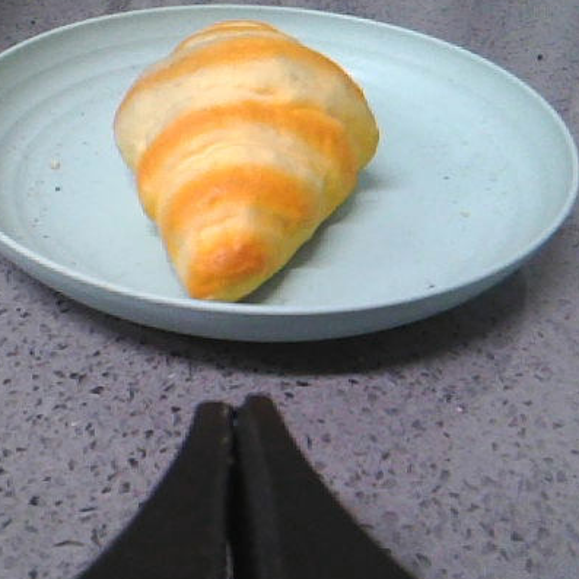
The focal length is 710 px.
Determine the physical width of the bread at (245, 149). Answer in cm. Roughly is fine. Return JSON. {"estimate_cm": 7}
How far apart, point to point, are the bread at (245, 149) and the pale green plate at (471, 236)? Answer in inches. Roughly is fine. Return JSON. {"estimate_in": 3}
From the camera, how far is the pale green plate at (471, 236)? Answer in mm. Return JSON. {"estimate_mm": 222}
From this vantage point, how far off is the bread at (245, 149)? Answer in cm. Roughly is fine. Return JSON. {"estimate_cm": 20}
